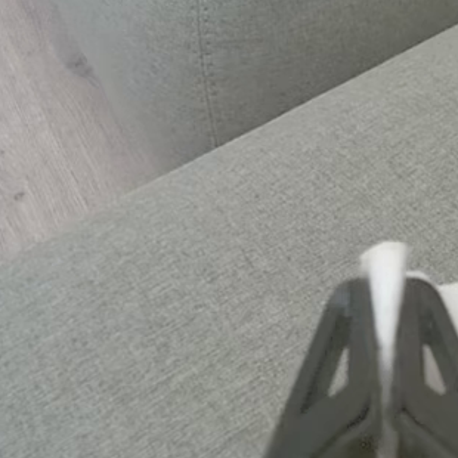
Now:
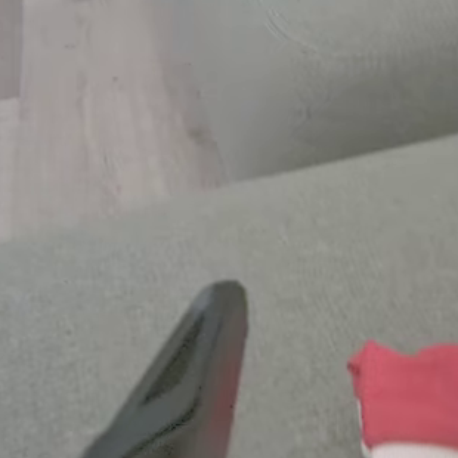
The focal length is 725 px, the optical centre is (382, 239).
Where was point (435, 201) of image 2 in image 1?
[418, 188]
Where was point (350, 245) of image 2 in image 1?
[316, 299]
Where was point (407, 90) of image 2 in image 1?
out of view
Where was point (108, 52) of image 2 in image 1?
out of view
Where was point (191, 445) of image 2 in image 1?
on the gripper
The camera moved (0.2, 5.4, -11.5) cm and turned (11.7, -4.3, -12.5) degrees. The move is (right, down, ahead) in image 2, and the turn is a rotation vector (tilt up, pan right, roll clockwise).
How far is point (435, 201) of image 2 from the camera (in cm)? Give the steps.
Same point in image 1: (418, 188)
Lens distortion: small
Corrected for the turn = (418, 188) rotated by (-11.7, 4.3, 12.5) degrees = (467, 351)
Parallax in y = 351 − 201 = 150 px
Pixels from centre = 351 − 239 = 112 px
Depth = (focal length × move down − pixels from centre × move ahead) / parallax = (725 × 5.4 − 112 × (-11.5)) / 150 = (3915 − (-1288)) / 150 = 5203 / 150 = 34.7 cm
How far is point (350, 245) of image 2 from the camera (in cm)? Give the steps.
Same point in image 1: (316, 299)
Lens distortion: small
Corrected for the turn = (316, 299) rotated by (-11.7, 4.3, 12.5) degrees = (341, 440)
Parallax in y = 440 − 245 = 195 px
Pixels from centre = 440 − 239 = 201 px
Depth = (focal length × move down − pixels from centre × move ahead) / parallax = (725 × 5.4 − 201 × (-11.5)) / 195 = (3915 − (-2311.5)) / 195 = 6226.5 / 195 = 31.9 cm
